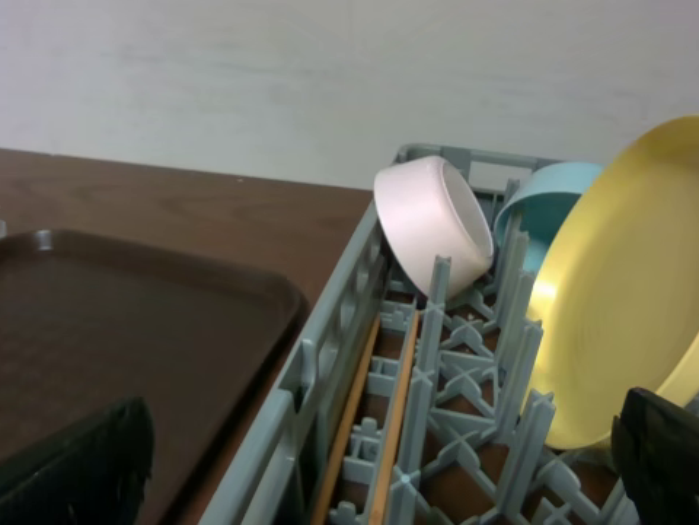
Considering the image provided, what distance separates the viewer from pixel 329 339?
0.864 ft

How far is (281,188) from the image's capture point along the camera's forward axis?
0.613 m

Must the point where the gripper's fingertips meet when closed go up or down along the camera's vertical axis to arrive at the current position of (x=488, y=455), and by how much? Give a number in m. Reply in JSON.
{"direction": "down", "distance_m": 0.081}

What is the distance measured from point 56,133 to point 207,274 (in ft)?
1.335

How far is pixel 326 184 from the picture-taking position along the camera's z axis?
622 mm

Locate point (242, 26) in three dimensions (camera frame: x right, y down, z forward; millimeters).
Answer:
(-122, -270, 546)

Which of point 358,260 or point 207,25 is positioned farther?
point 207,25

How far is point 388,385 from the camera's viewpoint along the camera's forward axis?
0.315 m

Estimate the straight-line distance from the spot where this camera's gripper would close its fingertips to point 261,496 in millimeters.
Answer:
105

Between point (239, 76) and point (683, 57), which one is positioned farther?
point (239, 76)

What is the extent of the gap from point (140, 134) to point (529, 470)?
2.023 ft

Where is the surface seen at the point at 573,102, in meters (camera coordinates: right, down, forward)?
(0.251, -0.179, 0.513)

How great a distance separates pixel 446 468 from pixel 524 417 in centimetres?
8.1

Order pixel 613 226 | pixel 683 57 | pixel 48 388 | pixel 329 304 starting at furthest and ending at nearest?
pixel 683 57
pixel 48 388
pixel 613 226
pixel 329 304

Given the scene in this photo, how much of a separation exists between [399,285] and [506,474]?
0.662 feet

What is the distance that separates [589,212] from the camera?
30.6cm

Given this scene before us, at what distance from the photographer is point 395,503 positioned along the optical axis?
0.551ft

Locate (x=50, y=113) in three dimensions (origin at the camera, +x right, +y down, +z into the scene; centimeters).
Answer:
(-40.1, -20.1, 65.2)

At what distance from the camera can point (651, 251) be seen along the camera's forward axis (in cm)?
25.1

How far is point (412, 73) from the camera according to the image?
0.532 metres

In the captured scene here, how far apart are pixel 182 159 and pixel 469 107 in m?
0.381

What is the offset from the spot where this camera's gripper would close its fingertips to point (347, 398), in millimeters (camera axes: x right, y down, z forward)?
(-6, 49, 196)

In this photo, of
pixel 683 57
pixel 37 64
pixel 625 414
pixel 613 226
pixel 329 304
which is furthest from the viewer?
pixel 37 64

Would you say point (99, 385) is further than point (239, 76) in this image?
No

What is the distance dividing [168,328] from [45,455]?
0.317 m

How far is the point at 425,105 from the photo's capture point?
1.794 ft

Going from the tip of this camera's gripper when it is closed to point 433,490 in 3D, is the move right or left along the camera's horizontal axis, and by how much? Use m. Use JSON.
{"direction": "right", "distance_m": 0.041}
